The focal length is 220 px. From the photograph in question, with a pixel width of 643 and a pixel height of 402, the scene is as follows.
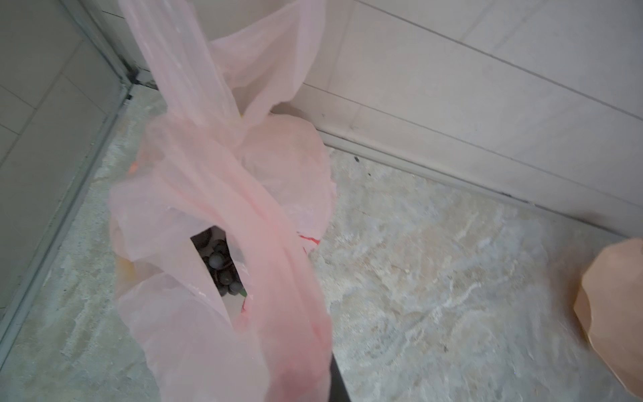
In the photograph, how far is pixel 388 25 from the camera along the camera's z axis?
24.7cm

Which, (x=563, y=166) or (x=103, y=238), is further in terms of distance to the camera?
(x=563, y=166)

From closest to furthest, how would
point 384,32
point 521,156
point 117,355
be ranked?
point 384,32 → point 117,355 → point 521,156

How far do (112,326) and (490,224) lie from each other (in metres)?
0.62

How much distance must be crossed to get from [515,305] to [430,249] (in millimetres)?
184

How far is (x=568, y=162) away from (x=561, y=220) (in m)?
0.16

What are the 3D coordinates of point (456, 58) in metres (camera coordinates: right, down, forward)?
(0.170, -0.169, 0.266)

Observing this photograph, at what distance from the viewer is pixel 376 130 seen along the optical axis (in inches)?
15.44

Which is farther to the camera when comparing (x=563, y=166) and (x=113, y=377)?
(x=563, y=166)

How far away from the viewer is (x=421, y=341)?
0.36m

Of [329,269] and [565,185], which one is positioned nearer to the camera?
[329,269]

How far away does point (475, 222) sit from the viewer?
0.42 meters

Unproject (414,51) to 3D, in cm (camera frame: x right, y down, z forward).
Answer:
(12.1, -17.8, 26.8)

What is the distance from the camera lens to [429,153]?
0.41 metres

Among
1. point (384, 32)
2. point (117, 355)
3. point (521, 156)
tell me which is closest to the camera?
point (384, 32)

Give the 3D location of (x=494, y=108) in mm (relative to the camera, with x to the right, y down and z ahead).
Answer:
(254, -134, 314)

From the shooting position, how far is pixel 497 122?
0.33 m

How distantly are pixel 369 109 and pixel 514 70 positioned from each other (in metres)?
0.17

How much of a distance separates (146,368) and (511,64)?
0.57 m

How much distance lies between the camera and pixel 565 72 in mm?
259

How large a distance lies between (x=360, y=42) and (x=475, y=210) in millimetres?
355

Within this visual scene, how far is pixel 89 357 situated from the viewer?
0.28 m

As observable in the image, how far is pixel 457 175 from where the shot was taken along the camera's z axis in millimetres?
445
